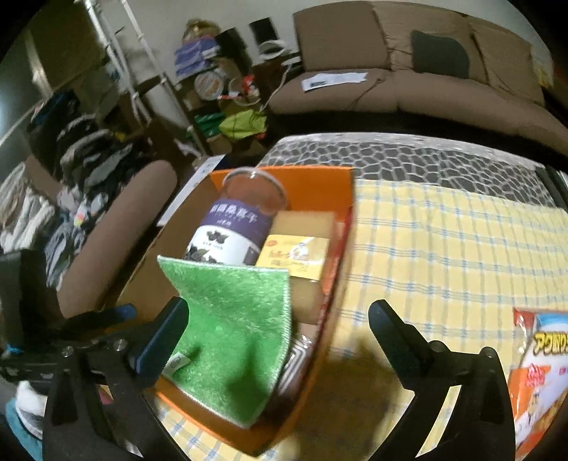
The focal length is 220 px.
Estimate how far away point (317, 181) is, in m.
0.273
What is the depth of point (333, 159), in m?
0.423
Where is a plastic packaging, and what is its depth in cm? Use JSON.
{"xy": [231, 234], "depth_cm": 23.5}
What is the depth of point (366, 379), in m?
0.175
